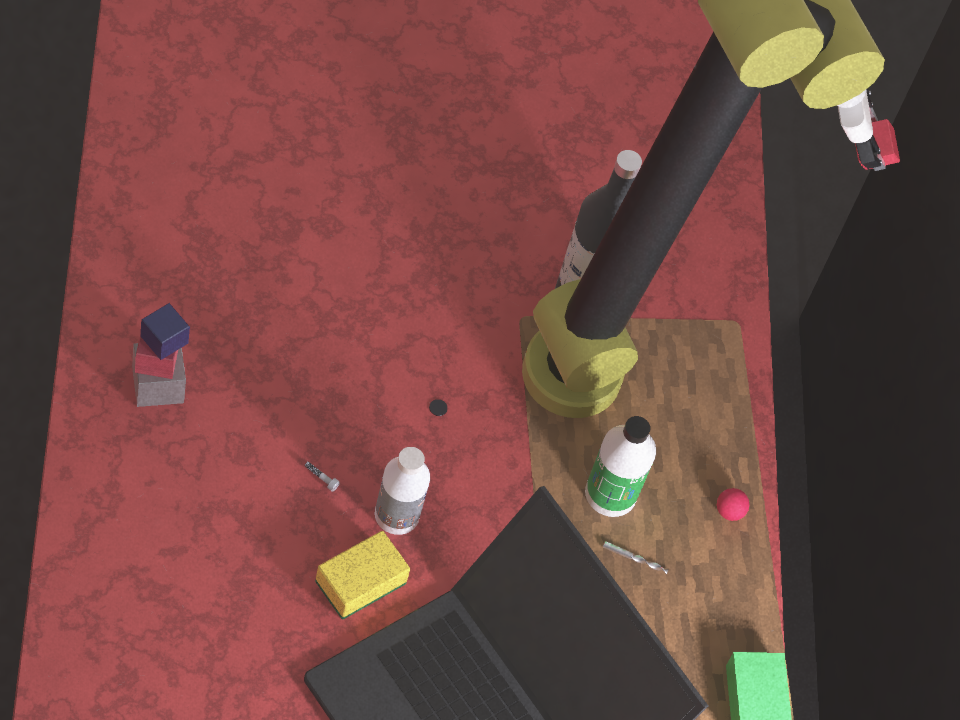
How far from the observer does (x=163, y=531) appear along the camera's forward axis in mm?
3042

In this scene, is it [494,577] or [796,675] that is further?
[796,675]

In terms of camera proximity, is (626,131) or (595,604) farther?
(626,131)

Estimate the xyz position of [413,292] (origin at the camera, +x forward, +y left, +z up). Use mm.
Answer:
(3264, 84, 85)

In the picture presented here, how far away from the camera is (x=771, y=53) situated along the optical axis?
8.644 ft

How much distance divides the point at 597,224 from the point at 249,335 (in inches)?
17.91

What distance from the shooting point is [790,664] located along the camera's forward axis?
4.135 meters

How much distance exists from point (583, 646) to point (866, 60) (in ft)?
2.403

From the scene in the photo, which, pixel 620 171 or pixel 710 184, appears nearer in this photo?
pixel 620 171

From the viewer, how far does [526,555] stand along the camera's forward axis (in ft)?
9.728

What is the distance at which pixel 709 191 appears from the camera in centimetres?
341.2

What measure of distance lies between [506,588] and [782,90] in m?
1.970

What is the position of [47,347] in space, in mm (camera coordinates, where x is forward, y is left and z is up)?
(4232, 709, 20)

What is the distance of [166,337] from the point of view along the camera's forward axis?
3.013 metres

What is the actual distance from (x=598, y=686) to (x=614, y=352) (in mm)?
419

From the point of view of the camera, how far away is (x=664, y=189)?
2.858 metres

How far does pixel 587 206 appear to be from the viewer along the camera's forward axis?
3124 millimetres
